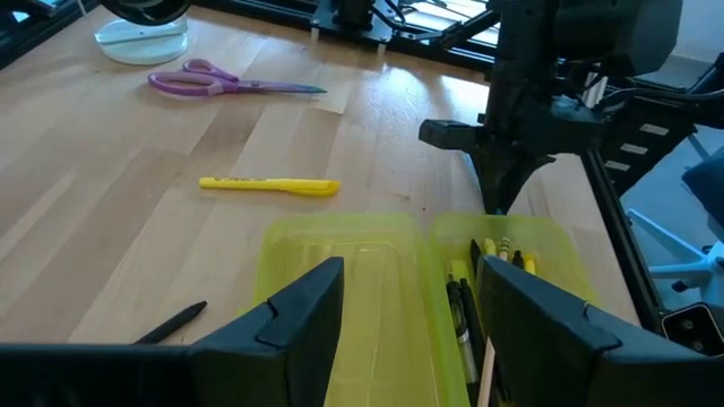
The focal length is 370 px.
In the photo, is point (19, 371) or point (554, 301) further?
point (554, 301)

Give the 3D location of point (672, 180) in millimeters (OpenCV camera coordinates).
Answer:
(1508, -133, 1778)

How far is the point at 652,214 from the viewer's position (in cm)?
159.7

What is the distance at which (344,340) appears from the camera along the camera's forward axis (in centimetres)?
29.0

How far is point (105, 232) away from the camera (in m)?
0.311

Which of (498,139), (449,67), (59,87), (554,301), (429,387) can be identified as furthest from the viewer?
(449,67)

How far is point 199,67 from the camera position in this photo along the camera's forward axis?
0.470m

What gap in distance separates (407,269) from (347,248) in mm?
59

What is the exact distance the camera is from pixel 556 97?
311 mm

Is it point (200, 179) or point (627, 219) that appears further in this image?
point (627, 219)

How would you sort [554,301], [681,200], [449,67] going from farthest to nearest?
[681,200] → [449,67] → [554,301]

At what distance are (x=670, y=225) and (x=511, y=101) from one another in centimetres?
173.5

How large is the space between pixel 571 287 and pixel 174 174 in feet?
1.328

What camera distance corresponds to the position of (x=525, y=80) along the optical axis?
303mm

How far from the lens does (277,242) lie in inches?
13.19

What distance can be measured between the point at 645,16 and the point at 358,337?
309mm

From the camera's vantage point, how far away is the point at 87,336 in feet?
0.849

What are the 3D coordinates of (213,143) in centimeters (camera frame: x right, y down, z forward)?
(-16.7, -7.1, 40.1)

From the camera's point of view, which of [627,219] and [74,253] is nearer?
[74,253]

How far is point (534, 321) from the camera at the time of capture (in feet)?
0.235

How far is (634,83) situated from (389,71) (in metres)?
0.416

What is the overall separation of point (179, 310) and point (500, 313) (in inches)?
10.58

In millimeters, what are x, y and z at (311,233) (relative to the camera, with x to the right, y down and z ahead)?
(-51, 25, 348)
